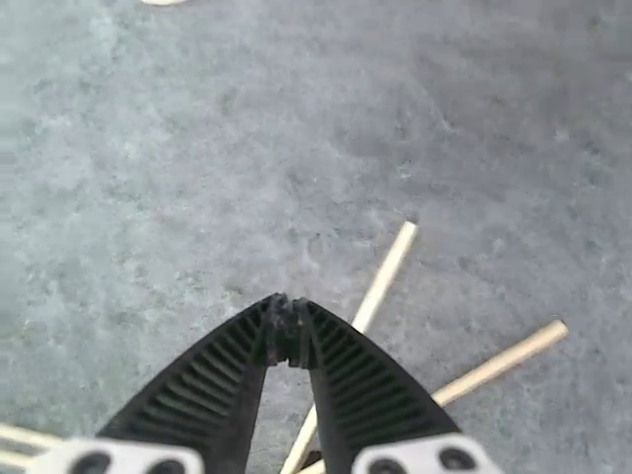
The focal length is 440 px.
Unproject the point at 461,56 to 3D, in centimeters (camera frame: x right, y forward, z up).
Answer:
(5.4, 17.6, 7.1)

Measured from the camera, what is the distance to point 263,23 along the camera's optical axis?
17.8cm

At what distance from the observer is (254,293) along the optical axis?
20.4 cm

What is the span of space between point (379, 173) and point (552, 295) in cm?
9.3

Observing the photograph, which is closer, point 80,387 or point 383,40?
point 383,40

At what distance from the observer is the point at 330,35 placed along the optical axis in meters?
0.18

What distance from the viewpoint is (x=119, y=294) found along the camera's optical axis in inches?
8.22

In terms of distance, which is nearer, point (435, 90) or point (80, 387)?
point (435, 90)

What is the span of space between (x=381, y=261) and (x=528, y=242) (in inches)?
2.48

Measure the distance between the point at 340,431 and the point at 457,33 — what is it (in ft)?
0.51

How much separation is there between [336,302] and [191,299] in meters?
0.07

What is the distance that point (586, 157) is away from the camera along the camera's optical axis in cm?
18.2

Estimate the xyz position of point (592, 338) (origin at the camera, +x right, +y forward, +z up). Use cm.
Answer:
(11.9, 19.9, -4.5)

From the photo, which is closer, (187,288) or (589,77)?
(589,77)

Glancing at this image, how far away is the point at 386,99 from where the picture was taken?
182 millimetres

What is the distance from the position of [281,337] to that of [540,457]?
6.61 inches

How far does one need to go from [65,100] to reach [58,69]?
0.041 feet

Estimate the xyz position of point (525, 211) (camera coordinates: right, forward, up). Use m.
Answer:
(0.084, 0.188, 0.011)

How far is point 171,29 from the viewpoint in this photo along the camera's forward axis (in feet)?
0.59

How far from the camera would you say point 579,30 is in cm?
17.1

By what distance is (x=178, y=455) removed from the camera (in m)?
0.07
